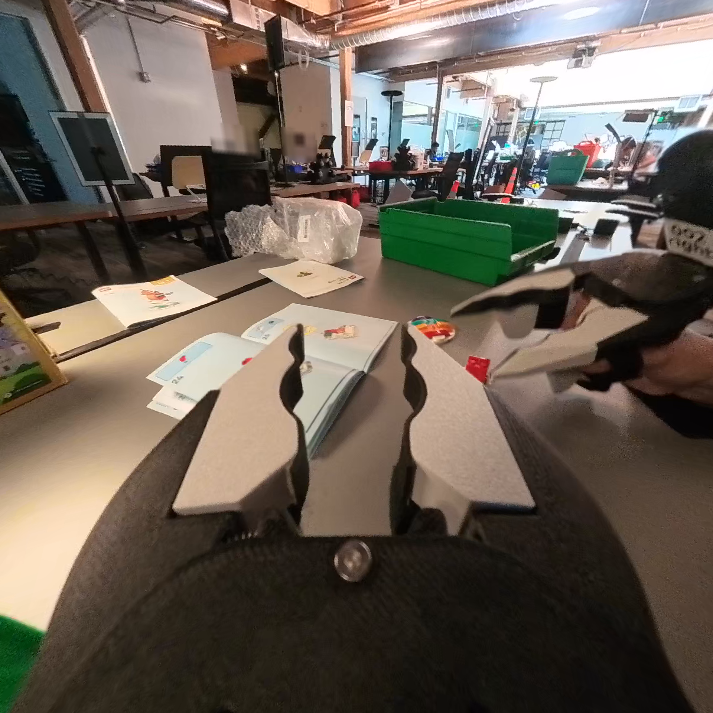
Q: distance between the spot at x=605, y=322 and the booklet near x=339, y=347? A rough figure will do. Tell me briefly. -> Roughly 242 mm in a straight line.
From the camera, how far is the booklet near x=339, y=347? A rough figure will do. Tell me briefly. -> Roughly 354 mm from the viewpoint.
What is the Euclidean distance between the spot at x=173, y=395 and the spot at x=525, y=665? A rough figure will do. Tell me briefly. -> My estimate is 317 mm.
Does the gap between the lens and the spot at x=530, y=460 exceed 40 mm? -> yes
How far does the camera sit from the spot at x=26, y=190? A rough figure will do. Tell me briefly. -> It's about 4384 mm away.
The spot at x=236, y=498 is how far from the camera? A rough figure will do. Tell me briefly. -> Somewhere near 63 mm.
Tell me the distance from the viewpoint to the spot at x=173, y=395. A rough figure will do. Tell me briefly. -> Looks like 287 mm.
